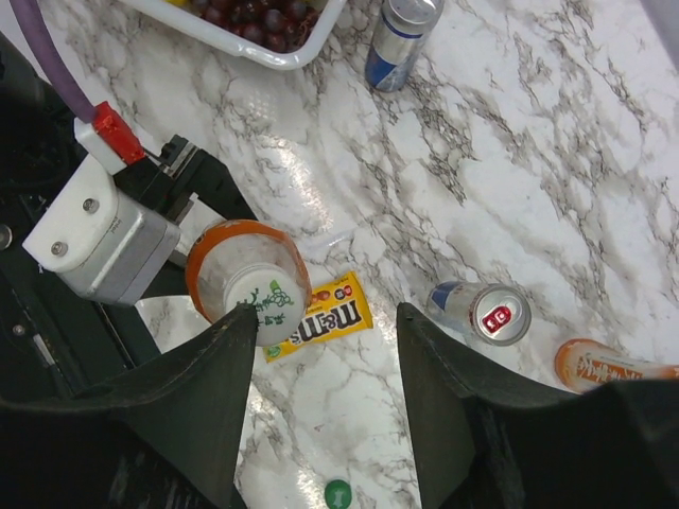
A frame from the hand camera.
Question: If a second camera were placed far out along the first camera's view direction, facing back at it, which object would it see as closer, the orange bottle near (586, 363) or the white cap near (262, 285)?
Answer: The orange bottle.

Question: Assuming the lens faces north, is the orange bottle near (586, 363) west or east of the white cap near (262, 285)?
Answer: East.

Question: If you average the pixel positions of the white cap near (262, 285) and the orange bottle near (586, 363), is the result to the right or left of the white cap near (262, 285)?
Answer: Right.

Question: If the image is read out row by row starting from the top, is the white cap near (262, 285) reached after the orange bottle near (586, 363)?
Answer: No.

